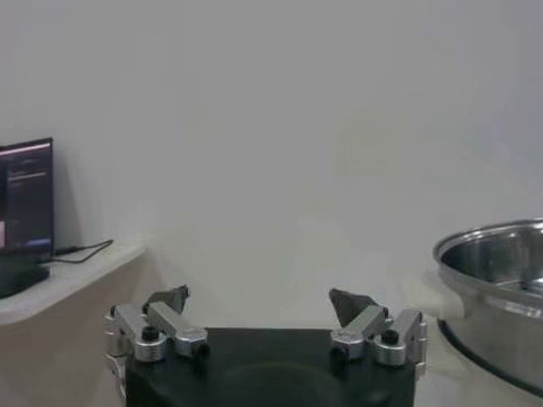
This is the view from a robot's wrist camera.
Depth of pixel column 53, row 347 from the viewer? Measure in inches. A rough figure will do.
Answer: 33 inches
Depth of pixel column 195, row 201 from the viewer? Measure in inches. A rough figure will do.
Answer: 30 inches
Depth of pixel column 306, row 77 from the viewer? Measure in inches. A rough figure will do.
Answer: 28 inches
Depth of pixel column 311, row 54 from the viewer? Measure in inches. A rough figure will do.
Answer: 28 inches
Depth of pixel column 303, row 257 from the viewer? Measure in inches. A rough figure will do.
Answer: 29 inches
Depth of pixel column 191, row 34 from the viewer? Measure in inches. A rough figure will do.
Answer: 29 inches
